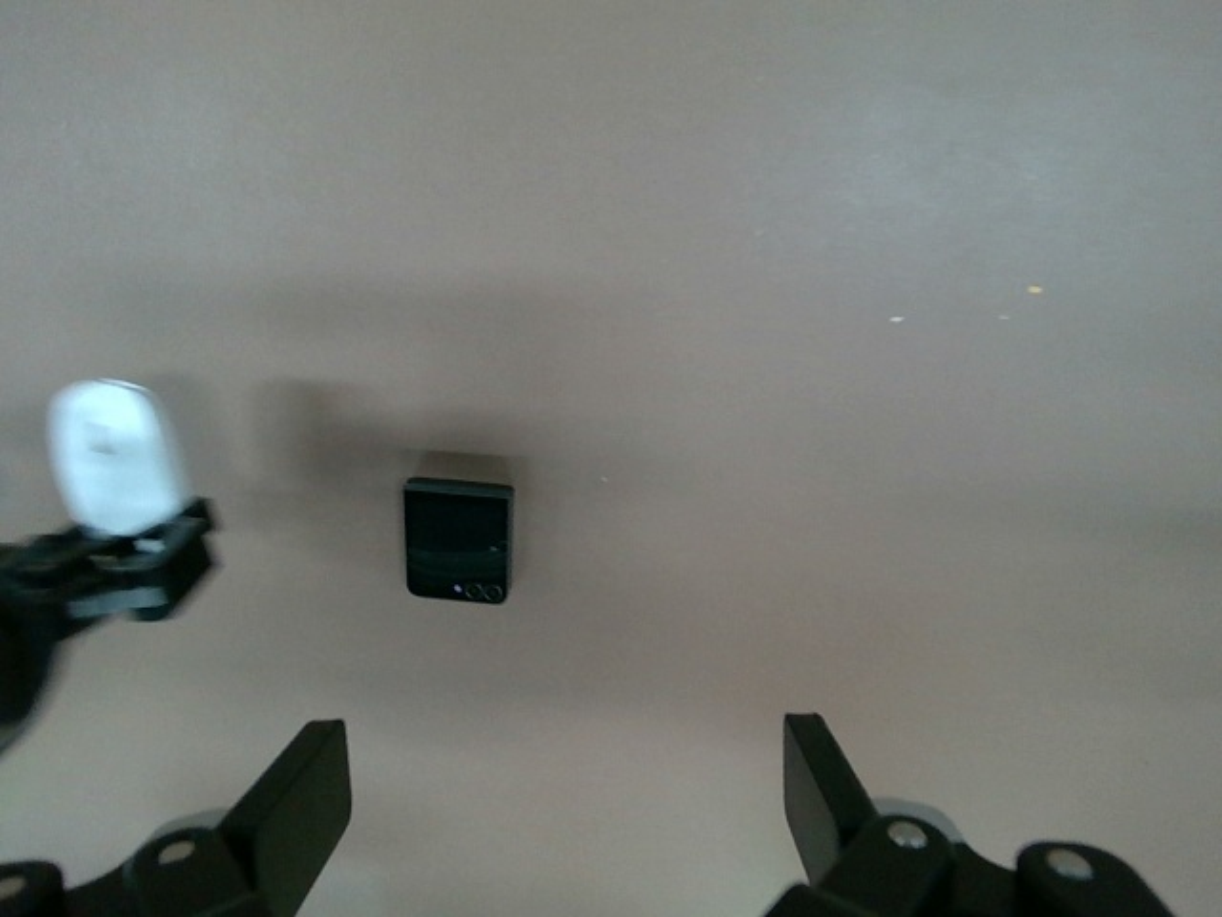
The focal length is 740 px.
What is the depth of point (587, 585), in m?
0.509
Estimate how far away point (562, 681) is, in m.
0.533
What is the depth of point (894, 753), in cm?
53.0
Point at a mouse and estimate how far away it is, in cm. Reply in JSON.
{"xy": [113, 447], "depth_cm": 39.7}
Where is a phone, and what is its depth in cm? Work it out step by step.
Pixel: (461, 539)
Endpoints: (455, 600), (458, 479)
Size in pixels = sqrt((458 - 455)**2 + (600 - 479)**2) = 121 px
True size ~ 8.5 cm
Distance = focal length * true size / size in pixels = 740 * 8.5 / 121 = 52.0 cm
